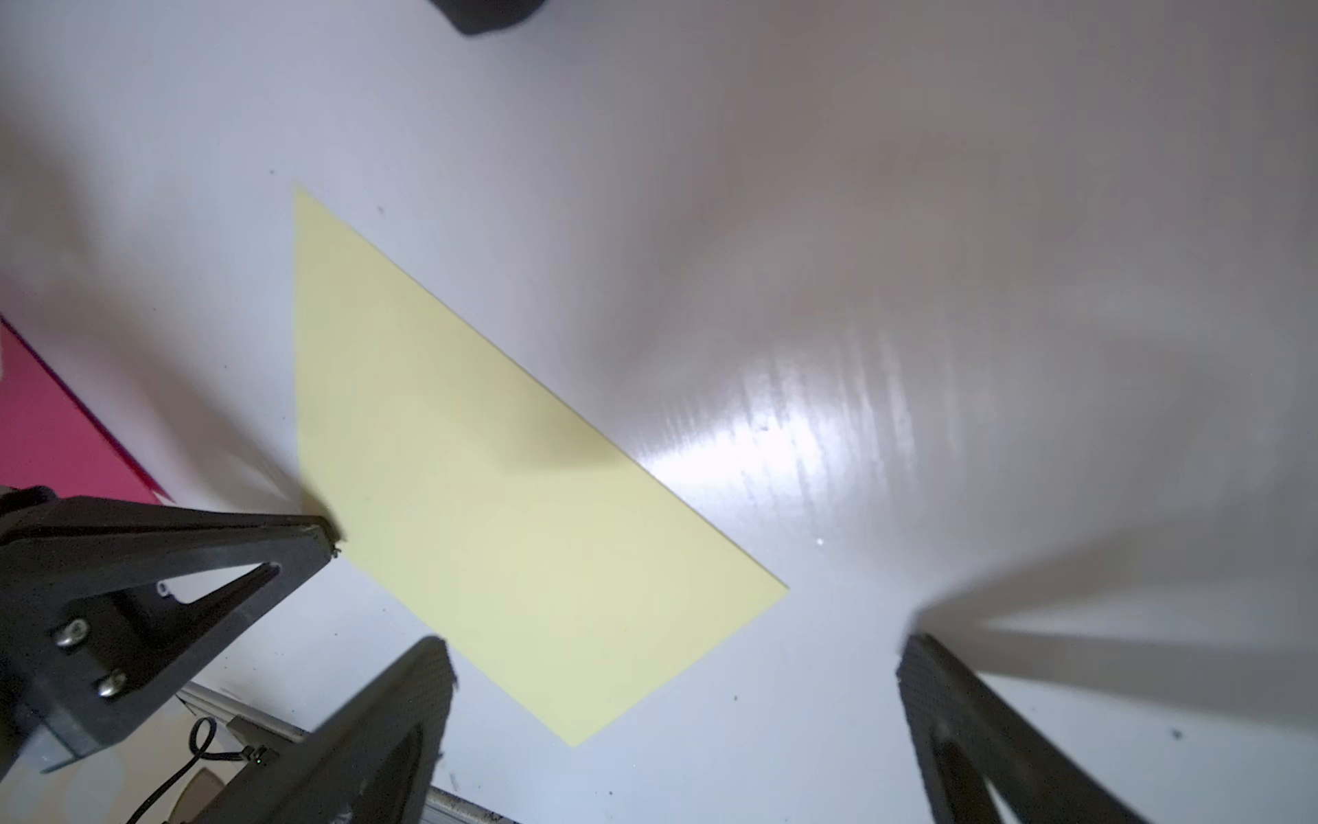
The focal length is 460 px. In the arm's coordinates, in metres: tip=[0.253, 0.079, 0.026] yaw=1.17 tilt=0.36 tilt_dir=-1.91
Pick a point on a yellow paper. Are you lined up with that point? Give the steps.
Yellow paper: at (574, 579)
Going straight down, the gripper lands at: (700, 587)
Error right in the image: about -0.037 m
Error up in the image: about -0.012 m
Image right, in the arm's axes = (cos(yaw), sin(yaw)) = (cos(1.17), sin(1.17)) = (0.390, 0.921)
Image up, in the arm's axes = (-sin(yaw), cos(yaw)) = (-0.921, 0.390)
Move = error right * image right + error up * image up = -0.037 * (0.390, 0.921) + (-0.012) * (-0.921, 0.390) = (-0.003, -0.039) m
New position = tip + move = (0.253, 0.079) + (-0.003, -0.039) = (0.250, 0.040) m
Distance to move = sqrt((-0.003)^2 + (-0.039)^2) = 0.039 m
Lined up (within 0.02 m)? 0.039 >= 0.02, so no
